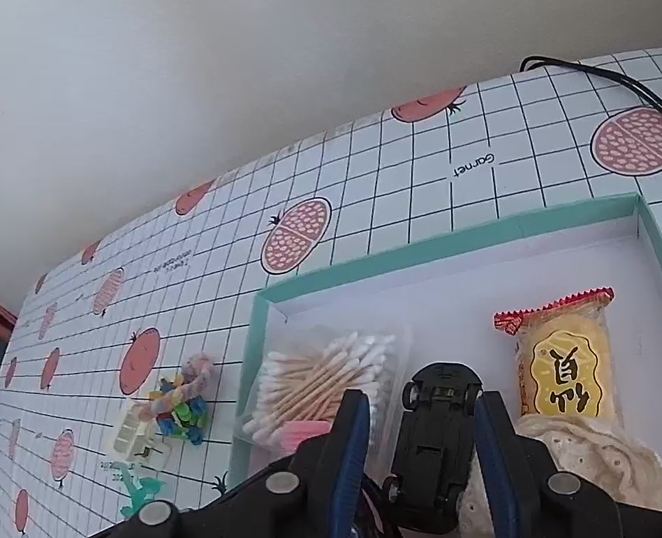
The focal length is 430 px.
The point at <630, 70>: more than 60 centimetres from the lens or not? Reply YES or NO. NO
